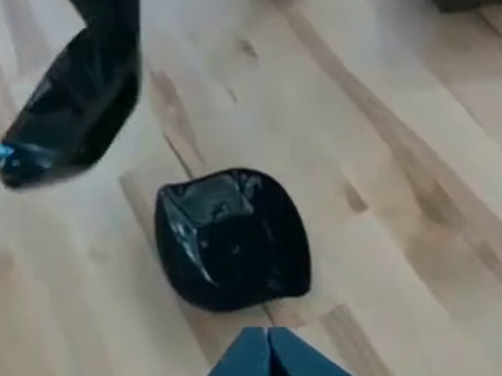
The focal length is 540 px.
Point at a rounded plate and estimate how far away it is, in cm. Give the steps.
Pixel: (233, 241)
Edge pixels: (160, 255), (303, 224)
Size in pixels = sqrt((303 - 160)^2 + (255 - 224)^2) = 146 px
Real size ≈ 8.5 cm
Distance = focal length * real size / size in pixels = 540 * 8.5 / 146 = 31.4 cm
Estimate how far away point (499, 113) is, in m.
0.335
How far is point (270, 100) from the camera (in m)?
0.369
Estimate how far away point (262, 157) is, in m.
0.354
